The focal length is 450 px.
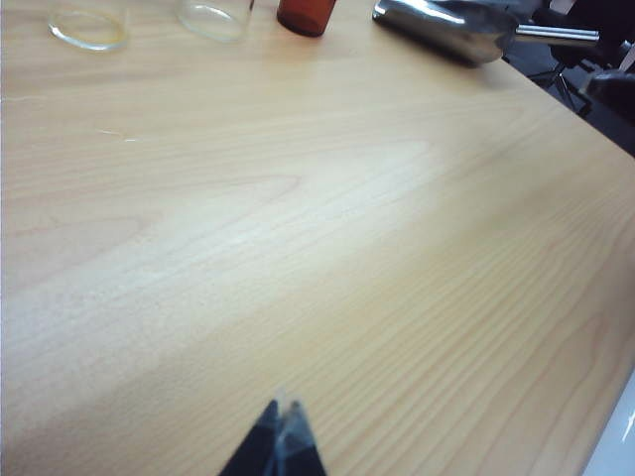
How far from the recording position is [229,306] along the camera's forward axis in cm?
20.9

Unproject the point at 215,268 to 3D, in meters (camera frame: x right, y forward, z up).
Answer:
(-0.054, 0.220, -0.014)

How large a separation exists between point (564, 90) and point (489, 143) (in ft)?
9.903

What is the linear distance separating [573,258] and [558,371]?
0.122m

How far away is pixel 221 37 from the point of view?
0.380 meters

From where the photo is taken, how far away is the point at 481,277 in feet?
0.957

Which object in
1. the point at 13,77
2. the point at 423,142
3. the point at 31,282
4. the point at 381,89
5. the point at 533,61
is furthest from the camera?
the point at 533,61

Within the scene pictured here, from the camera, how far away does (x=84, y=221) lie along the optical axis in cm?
21.1

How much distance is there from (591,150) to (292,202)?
0.420 m

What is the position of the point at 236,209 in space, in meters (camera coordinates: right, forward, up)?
(-0.050, 0.252, 0.017)

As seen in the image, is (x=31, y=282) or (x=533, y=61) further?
(x=533, y=61)

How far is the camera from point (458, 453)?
20.1 centimetres

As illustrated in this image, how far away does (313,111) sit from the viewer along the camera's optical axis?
355 mm

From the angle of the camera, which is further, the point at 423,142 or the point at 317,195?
the point at 423,142

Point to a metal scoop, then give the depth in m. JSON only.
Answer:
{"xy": [446, 24], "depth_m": 0.511}

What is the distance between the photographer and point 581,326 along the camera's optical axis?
294mm

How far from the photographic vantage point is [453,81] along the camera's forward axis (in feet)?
1.676

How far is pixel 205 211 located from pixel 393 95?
10.15 inches
